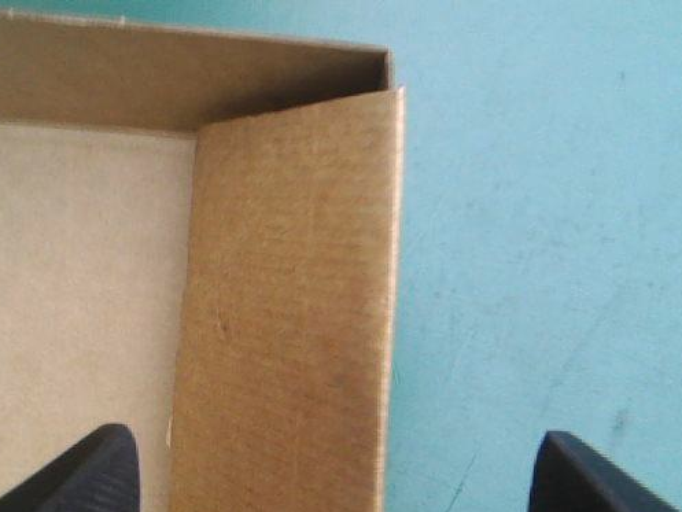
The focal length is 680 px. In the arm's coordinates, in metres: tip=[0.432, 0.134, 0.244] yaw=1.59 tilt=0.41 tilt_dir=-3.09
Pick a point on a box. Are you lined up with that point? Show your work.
Box: at (87, 165)
Going straight down, the gripper lands at: (334, 431)
Gap right in the image ≈ -0.102 m
Gap up in the image ≈ 0.090 m
Image right, in the arm's axes = (cos(yaw), sin(yaw)) = (cos(1.59), sin(1.59)) = (-0.019, 1.000)
Image up, in the arm's axes = (-sin(yaw), cos(yaw)) = (-1.000, -0.019)
Move = gap right × image right + gap up × image up = -0.102 × (-0.019, 1.000) + 0.090 × (-1.000, -0.019) = (-0.088, -0.104) m
Target = tip + move = (0.432, 0.134) + (-0.088, -0.104) = (0.344, 0.030) m
Distance to move = √((-0.088)² + (-0.104)²) = 0.136 m
Lined up (within 0.02 m)? 0.136 ≥ 0.02, so no
